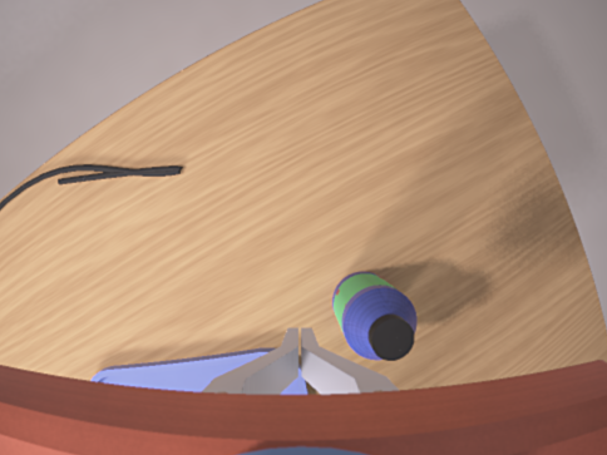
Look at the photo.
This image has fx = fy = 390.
closer one (the bottle at (374, 317), the point at (396, 53)) ... bottle at (374, 317)
depth reading for the point at (388, 253) (inches) ... 14.6
range to the point at (240, 204) (inches) ... 14.4
depth to the point at (35, 334) (inches) ... 14.3
dist the point at (396, 53) to the bottle at (374, 317) (inches) ... 10.4
real distance the point at (474, 337) to the point at (240, 204) (inches) ... 11.0
